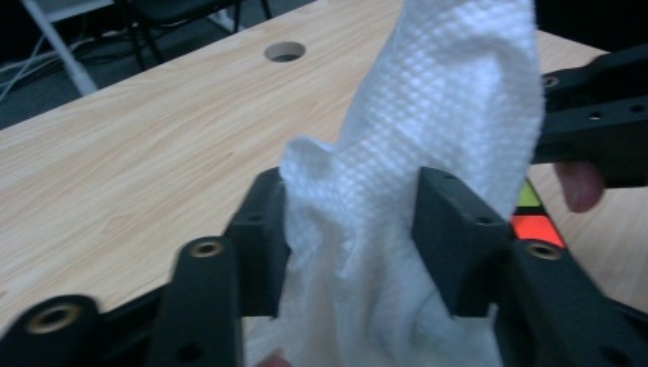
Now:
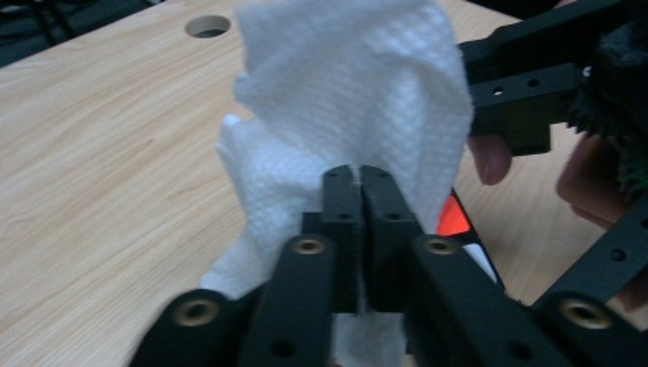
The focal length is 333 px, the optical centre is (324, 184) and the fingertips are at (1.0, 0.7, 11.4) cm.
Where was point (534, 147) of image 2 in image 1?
[630, 180]
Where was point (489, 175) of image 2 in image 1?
[578, 202]
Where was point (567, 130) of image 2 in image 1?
out of view
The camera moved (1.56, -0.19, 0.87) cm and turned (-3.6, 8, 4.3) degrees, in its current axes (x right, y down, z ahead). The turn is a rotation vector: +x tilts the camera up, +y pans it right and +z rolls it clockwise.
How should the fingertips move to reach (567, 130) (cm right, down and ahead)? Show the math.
Match in image 1: out of view, so can't triangulate
Depth: about 27.7 cm
Right of the camera: about 20.5 cm
Down from the camera: about -4.5 cm
From the fingertips = (right, down, depth) - fingertips = (20.5, -4.5, 27.7) - (1.0, 0.7, 11.4) = (19.5, -5.2, 16.3) cm
Between the fingers? no
